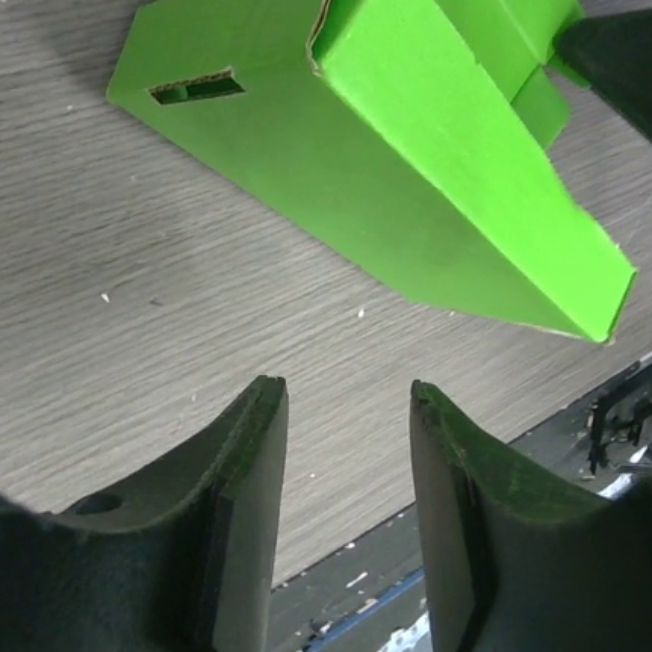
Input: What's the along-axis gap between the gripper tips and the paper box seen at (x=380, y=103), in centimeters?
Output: That'd be 1.3 cm.
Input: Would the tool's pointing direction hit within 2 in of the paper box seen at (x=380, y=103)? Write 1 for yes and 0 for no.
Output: 0
